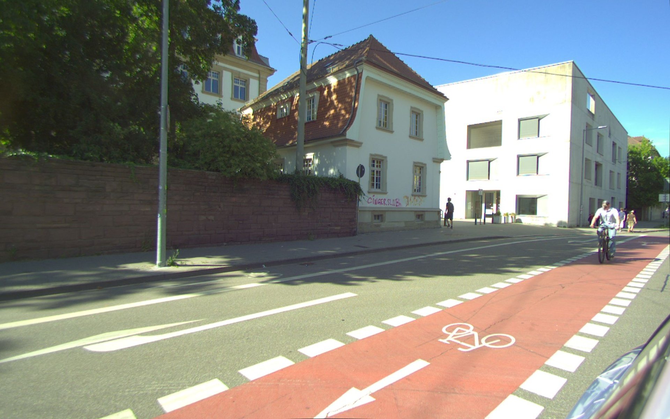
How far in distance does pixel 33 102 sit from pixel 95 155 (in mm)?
3000

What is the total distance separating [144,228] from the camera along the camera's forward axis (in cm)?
984

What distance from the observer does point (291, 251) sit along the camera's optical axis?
10.7 metres

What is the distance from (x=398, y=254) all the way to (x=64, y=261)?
8.97 metres

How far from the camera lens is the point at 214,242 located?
11279 millimetres

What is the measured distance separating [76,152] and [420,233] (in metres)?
14.2

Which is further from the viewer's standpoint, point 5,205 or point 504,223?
point 504,223

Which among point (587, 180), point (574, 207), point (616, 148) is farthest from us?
point (616, 148)

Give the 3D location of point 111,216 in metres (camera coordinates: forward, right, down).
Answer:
(9.29, -5.87, 0.28)

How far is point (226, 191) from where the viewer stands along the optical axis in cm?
1145

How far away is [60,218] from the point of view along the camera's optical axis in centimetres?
854

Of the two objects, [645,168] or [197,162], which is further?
[645,168]

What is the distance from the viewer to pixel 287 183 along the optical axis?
1314 centimetres

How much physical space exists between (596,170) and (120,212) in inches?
1635

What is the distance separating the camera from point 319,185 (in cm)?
1402

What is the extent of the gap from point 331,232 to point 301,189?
8.07 ft

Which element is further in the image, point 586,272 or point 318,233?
point 318,233

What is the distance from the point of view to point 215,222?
11.2 metres

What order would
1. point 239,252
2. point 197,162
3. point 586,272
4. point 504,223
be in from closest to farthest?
point 586,272, point 239,252, point 197,162, point 504,223

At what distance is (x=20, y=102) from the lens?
34.6 feet

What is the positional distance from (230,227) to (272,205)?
182cm

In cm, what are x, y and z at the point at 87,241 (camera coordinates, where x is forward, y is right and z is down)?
(892, -627, 88)

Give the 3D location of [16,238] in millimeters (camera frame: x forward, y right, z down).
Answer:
(8008, -7255, 736)
